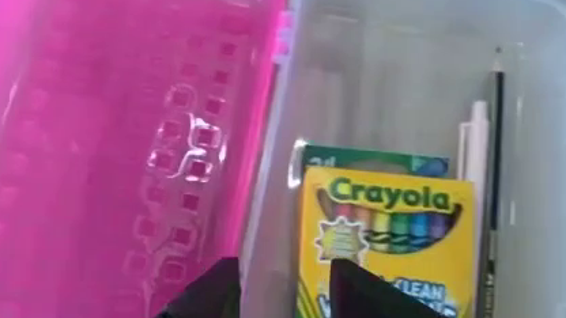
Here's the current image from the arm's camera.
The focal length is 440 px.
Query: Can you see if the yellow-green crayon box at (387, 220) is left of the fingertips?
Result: No
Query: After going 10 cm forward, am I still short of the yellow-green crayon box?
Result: No
